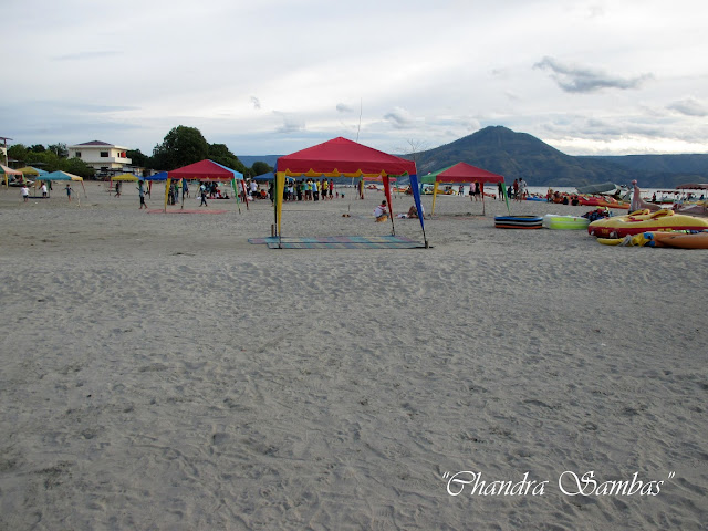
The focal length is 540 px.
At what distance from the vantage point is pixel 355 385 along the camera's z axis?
13.3 ft

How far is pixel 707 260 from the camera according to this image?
9078mm

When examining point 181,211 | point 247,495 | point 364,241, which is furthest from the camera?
point 181,211

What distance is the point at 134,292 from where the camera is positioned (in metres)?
6.72

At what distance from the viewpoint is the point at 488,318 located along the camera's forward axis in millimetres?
5965

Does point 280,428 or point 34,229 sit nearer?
point 280,428

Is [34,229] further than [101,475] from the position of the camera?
Yes

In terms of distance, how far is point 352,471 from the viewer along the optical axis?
288 centimetres

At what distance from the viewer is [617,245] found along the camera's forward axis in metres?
11.7

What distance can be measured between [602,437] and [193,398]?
8.84 feet

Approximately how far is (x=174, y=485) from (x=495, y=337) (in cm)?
345

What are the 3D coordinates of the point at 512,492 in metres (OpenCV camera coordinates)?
(0.81, 1.16, 2.73)

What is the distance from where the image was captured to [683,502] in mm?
2633

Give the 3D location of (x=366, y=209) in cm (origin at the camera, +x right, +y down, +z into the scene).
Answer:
(61, -269, 2581)

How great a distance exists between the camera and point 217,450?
3068 millimetres

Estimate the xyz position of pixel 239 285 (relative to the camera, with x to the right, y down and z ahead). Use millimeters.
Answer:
(-1531, 274, 7180)

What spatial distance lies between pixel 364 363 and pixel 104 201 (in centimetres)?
3057

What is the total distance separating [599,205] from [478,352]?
94.1 ft

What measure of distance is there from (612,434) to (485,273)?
4.92 meters

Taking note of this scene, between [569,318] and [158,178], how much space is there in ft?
102

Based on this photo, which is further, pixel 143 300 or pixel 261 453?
pixel 143 300

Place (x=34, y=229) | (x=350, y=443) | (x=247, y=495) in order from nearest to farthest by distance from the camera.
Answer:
(x=247, y=495) < (x=350, y=443) < (x=34, y=229)

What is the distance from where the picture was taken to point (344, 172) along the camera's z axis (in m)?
10.9
